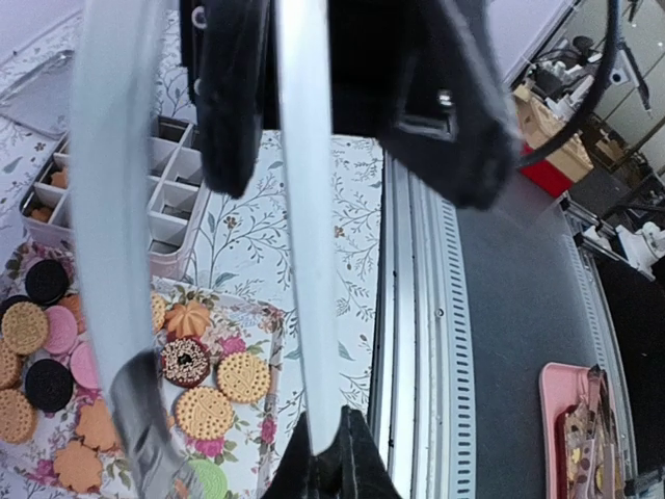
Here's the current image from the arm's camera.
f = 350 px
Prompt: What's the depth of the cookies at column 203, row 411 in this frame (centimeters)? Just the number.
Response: 26.3

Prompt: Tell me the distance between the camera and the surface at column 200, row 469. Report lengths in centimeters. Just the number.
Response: 23.6

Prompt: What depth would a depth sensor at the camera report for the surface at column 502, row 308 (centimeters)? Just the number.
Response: 47.1

